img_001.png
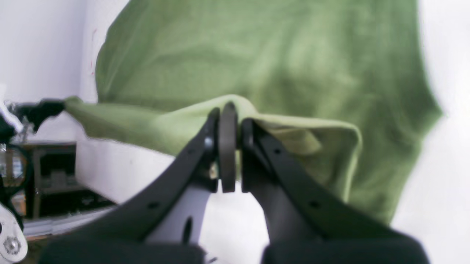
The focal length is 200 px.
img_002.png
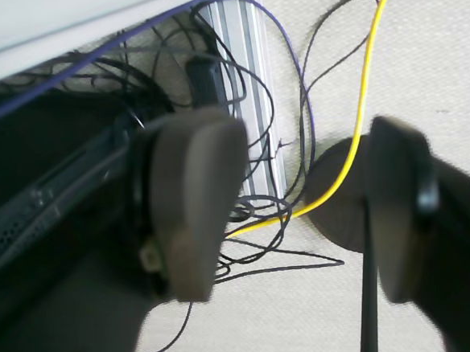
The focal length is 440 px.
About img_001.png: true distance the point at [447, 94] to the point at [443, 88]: 0.5cm.
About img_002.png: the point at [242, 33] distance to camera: 57.8cm.
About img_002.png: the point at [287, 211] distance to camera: 68.0cm.
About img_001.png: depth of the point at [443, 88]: 15.4cm.
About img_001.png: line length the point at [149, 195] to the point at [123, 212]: 0.8cm.
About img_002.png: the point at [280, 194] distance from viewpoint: 69.4cm.
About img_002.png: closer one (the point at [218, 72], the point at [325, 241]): The point at [218, 72].
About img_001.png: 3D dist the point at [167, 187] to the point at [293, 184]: 4.0cm.
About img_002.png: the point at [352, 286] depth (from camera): 73.7cm.
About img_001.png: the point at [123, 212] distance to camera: 5.4cm.
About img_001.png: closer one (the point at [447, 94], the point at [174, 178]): The point at [174, 178].
